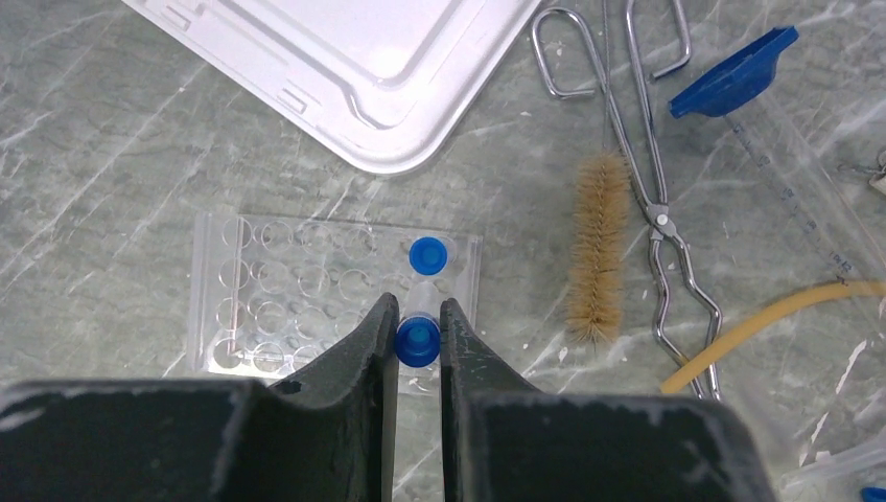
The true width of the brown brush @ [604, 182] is 0.023 m.
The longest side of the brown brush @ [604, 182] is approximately 0.089 m.
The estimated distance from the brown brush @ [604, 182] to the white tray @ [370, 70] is 0.127 m.
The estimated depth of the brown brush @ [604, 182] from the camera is 0.214 m.
